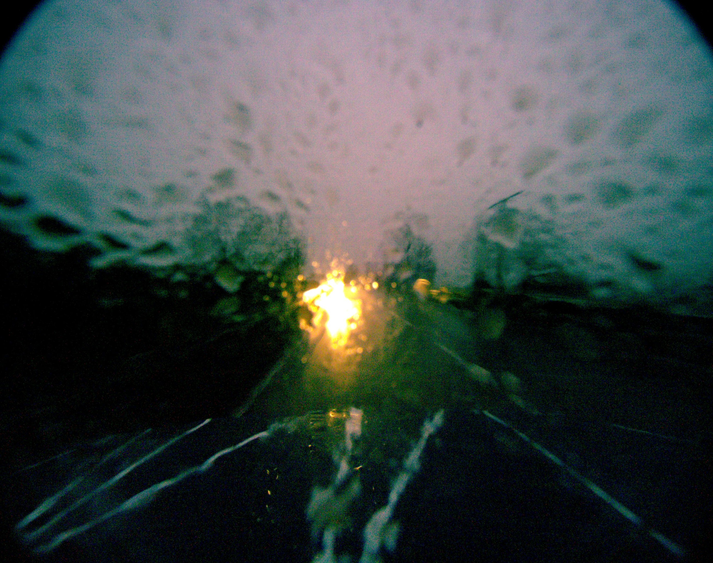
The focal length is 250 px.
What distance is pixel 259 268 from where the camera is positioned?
29.8 m

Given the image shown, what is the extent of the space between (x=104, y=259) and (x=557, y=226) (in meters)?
44.2

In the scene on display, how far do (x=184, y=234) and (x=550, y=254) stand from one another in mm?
46673

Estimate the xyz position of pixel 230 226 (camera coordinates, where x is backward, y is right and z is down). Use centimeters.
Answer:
(-2703, -1376, -620)

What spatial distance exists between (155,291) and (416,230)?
58.7 metres

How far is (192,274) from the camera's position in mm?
26863

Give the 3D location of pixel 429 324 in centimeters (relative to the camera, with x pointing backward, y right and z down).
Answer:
(-886, 253, 142)

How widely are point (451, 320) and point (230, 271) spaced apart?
87.7ft

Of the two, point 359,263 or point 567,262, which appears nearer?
point 567,262

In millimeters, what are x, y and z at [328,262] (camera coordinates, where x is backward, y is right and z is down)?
(-3200, -376, -284)

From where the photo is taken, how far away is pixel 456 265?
19.7 metres

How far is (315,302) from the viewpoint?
19.9m

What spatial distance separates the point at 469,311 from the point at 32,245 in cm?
1557

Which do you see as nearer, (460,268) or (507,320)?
(507,320)

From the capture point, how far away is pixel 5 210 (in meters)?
15.6

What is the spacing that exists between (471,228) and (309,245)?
19.0m

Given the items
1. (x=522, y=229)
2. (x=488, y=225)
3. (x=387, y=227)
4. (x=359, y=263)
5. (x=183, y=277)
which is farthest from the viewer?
(x=359, y=263)

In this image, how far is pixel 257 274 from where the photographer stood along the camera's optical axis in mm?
29931

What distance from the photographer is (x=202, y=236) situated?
2996 centimetres

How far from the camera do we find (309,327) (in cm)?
926

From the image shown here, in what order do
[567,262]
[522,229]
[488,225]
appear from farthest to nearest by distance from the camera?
[522,229] > [567,262] > [488,225]

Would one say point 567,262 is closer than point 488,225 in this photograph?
No

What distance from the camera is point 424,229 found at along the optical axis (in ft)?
208
